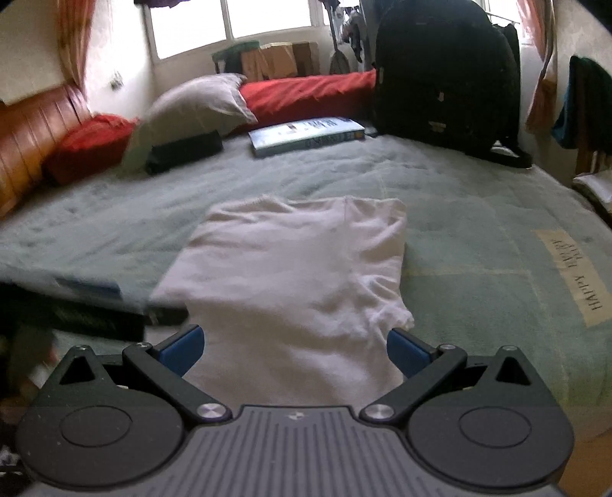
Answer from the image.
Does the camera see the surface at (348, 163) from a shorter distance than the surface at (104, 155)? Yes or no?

yes

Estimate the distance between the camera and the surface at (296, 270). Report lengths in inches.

about 8.9 in

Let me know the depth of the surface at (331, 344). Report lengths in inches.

about 7.1 in

